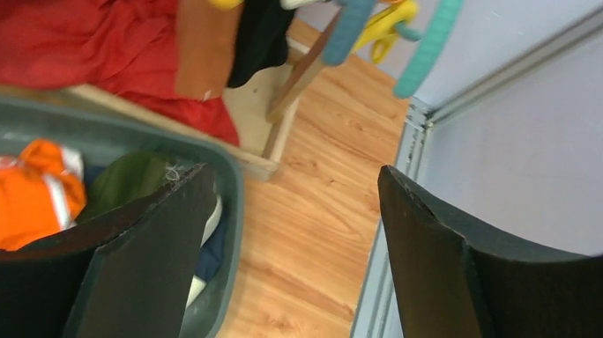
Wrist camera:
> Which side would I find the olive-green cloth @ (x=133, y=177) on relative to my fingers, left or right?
left
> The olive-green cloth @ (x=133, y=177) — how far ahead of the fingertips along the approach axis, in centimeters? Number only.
17.0
